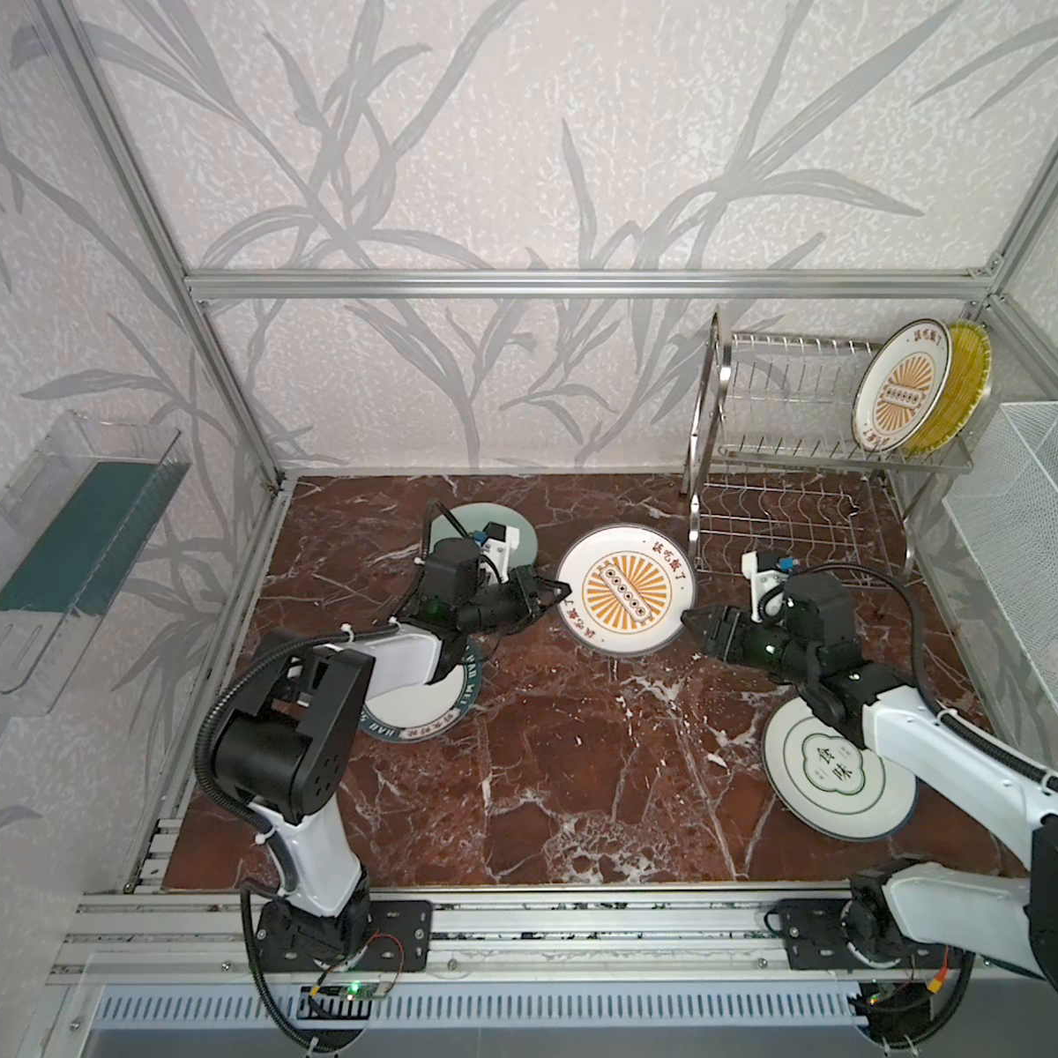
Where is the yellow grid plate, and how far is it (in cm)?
(972, 357), 80.7 cm
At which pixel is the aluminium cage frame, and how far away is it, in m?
(198, 286), 0.961 m
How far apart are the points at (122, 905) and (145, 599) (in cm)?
38.3
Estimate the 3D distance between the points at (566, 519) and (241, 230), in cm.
66.9
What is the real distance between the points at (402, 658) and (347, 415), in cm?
67.8
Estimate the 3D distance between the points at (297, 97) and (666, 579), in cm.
77.8
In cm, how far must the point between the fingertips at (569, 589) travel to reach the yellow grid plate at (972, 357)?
59.1
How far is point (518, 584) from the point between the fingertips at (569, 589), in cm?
11.0
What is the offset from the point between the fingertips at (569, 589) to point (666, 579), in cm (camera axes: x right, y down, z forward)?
13.7, -1.4, 0.0
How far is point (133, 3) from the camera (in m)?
0.726
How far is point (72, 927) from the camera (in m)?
0.764
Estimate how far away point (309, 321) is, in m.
1.034
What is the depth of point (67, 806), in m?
0.764
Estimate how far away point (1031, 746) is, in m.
0.924
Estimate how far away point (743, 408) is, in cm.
118.0
